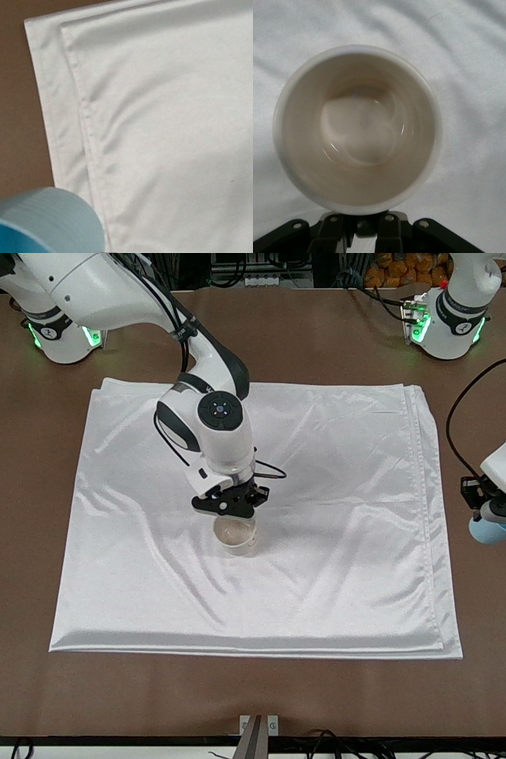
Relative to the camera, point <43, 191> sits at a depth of 17.7 cm.
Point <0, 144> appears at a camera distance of 46.4 cm.
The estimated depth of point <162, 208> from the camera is 45.9 cm.
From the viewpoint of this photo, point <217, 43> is 46.7 cm away.
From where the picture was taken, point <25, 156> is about 46.4 cm away.
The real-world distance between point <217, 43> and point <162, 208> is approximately 21.4 cm.
